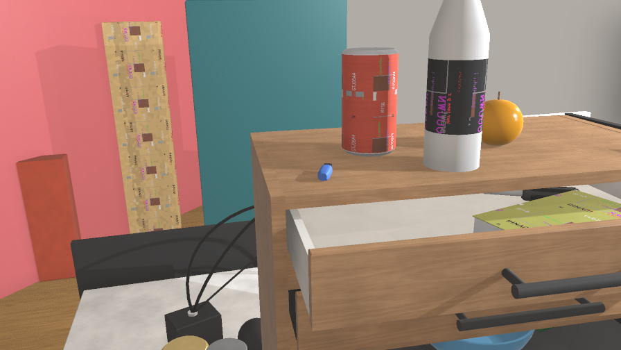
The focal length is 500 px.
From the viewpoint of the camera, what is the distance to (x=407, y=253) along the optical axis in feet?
1.309

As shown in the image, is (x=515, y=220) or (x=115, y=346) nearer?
(x=515, y=220)

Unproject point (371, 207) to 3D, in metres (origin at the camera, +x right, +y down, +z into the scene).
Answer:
(0.080, 0.042, 0.663)

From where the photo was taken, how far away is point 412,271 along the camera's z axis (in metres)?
0.405

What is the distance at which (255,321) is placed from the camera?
916 millimetres

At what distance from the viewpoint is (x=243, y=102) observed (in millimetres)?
2018

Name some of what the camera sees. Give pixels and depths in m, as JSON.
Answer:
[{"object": "can", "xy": [369, 101], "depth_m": 0.572}, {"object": "plug", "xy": [325, 171], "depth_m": 0.505}]

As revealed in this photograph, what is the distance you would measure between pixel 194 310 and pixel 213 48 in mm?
1241

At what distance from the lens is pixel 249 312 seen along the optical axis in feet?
3.507

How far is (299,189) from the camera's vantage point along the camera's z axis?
48.6cm

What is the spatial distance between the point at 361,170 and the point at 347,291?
6.86 inches

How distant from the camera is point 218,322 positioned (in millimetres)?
954

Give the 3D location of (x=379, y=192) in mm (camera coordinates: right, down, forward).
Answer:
(66, 16, 484)

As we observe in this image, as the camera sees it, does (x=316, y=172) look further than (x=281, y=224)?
Yes

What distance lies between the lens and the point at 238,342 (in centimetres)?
73.8

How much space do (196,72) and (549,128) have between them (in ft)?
4.878

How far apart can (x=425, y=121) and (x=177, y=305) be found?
30.65 inches

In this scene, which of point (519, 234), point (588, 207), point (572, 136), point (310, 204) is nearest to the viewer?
point (519, 234)
